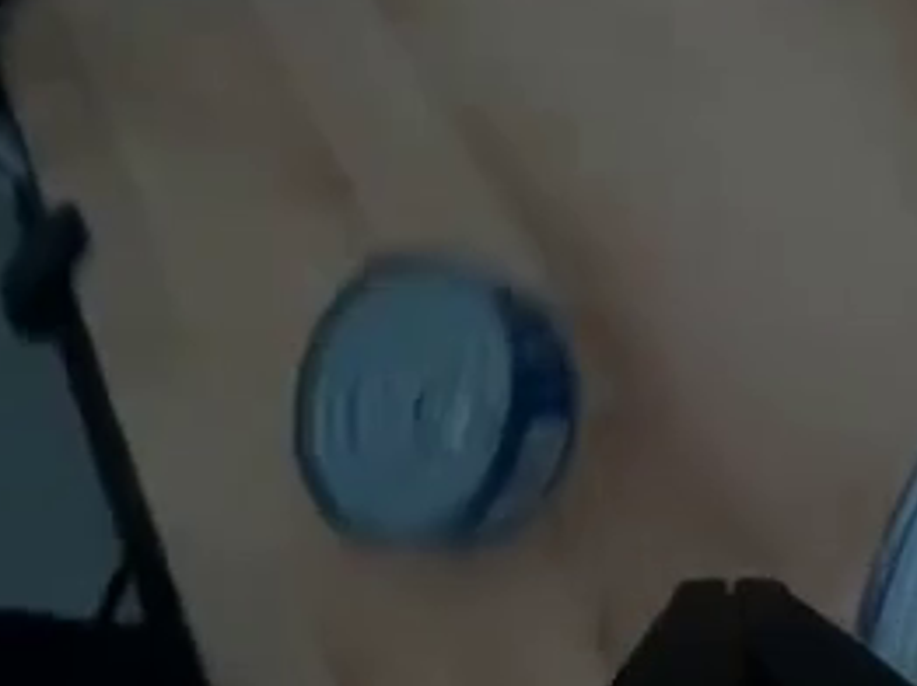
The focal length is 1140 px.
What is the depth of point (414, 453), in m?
0.32
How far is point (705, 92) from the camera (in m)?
0.32
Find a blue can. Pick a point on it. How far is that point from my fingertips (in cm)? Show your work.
Where the fingertips would meet: pixel (729, 613), depth ≈ 10.9 cm
Blue can: pixel (432, 376), depth ≈ 32.2 cm
Ahead = object depth − fingertip depth = 32.2 − 10.9 = 21.3 cm
Right of the fingertips ≈ -6.4 cm
Down from the fingertips ≈ -3.1 cm
Distance = √(ahead² + right² + down²) = √(21.3² + (-6.4)² + (-3.1)²) = 22.5 cm
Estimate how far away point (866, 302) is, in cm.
28.6
